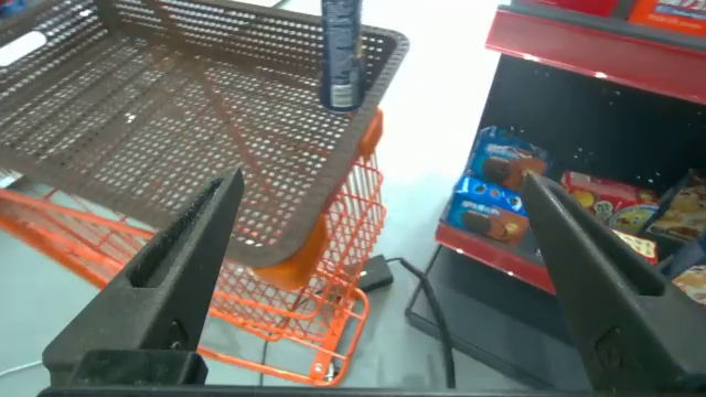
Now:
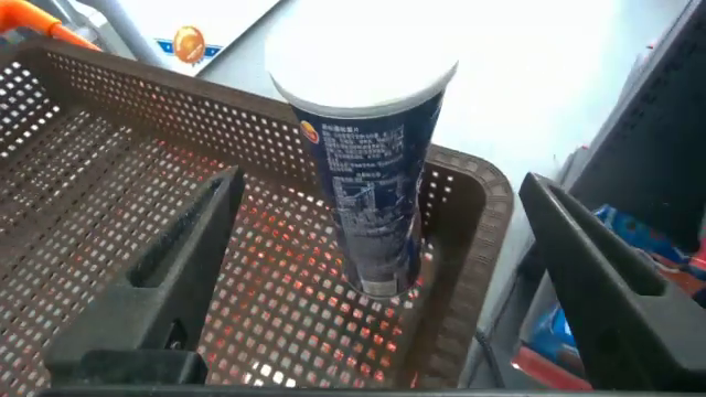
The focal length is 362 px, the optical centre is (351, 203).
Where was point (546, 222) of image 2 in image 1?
on the gripper
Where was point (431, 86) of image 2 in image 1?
out of view
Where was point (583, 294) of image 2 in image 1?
on the gripper
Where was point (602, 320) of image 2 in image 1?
on the gripper
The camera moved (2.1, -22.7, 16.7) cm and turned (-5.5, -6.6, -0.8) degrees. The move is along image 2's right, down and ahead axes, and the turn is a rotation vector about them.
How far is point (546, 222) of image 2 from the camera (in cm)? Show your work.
In image 1: it moves with the camera, so can't triangulate
Depth by eye ≈ 11.1 cm
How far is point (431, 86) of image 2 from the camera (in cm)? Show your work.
In image 1: out of view, so can't triangulate
Depth by eye ≈ 13.7 cm
